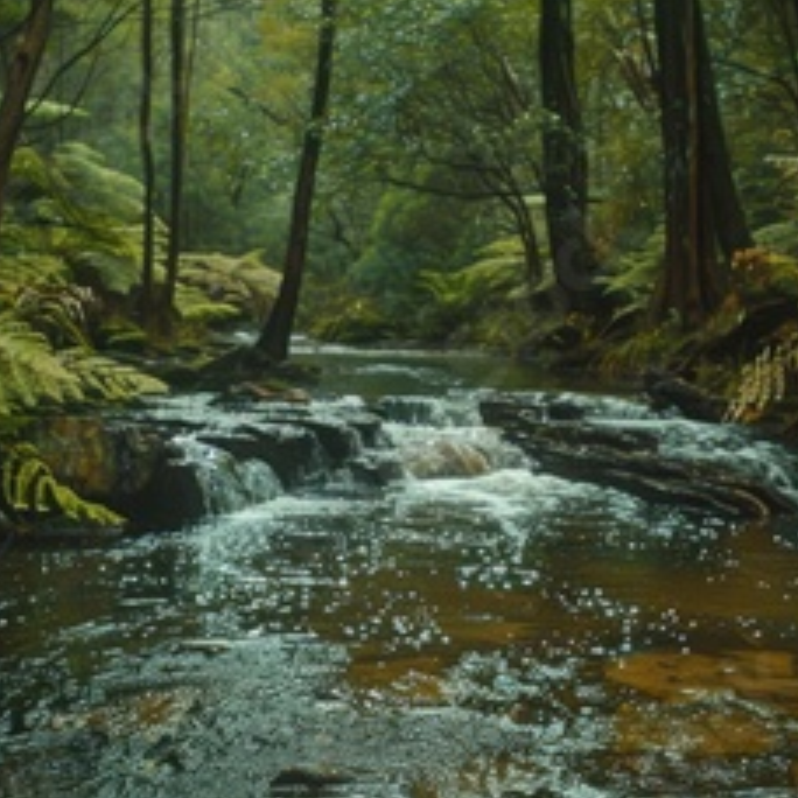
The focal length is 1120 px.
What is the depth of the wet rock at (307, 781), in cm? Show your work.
Edges: (270, 781), (354, 781)
Real size ≈ 19.3 cm
Size in pixels = 354 - 270 = 84 px
Distance = focal length × real size / size in pixels = 1120 × 19.3 / 84 = 257.3 cm
